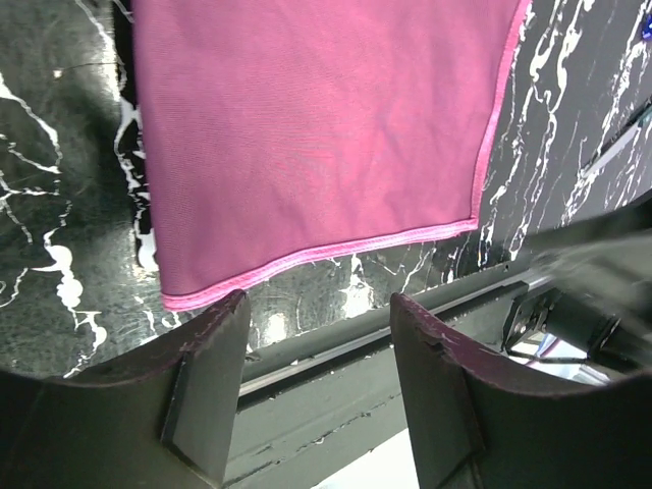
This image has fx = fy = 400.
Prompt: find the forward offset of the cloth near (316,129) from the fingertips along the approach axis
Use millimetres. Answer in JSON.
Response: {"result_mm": 95}

